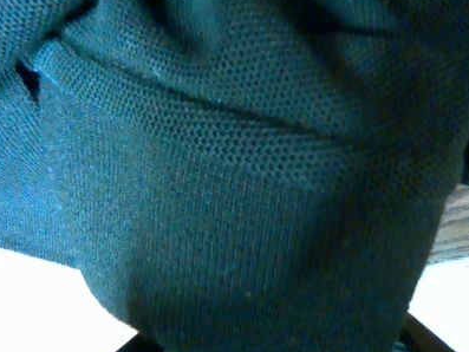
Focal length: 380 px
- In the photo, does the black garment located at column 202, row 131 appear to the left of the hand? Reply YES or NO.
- YES
